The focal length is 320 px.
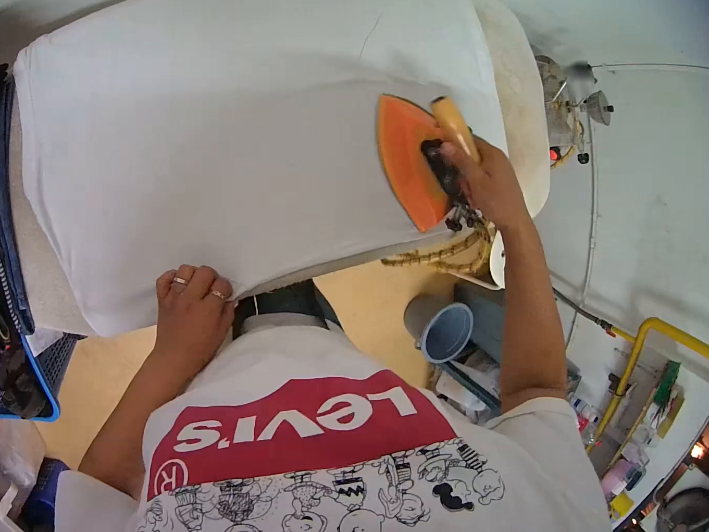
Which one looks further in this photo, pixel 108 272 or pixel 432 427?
pixel 108 272

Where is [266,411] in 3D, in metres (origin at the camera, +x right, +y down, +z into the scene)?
(-0.059, 0.103, 0.202)

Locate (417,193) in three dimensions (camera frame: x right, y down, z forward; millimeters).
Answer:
(89, -101, 435)

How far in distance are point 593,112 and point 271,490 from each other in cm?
114.0

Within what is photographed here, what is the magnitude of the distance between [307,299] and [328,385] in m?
0.405

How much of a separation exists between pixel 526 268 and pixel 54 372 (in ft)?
3.057

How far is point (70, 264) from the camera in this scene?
286mm

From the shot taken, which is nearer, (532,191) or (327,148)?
(327,148)

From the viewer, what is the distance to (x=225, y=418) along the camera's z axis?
0.191 meters

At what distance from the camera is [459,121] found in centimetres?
32.3

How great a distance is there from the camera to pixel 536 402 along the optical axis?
0.263 meters

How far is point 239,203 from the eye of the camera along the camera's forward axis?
35.9 centimetres

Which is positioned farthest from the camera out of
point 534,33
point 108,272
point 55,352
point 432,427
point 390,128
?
point 534,33

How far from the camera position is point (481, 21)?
0.424 m

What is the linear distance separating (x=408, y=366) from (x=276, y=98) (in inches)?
59.31

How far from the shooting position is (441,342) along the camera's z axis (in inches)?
54.42

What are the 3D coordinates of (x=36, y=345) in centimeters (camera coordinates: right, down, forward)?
(-64.5, 17.0, 39.6)

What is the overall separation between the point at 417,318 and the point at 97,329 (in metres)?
1.325

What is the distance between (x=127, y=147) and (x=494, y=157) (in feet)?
1.426

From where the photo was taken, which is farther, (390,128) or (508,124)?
(508,124)

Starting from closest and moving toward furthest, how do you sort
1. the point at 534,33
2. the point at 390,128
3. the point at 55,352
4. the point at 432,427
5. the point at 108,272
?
1. the point at 432,427
2. the point at 108,272
3. the point at 390,128
4. the point at 55,352
5. the point at 534,33

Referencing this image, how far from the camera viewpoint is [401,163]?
16.26 inches

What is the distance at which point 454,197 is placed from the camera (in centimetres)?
43.9
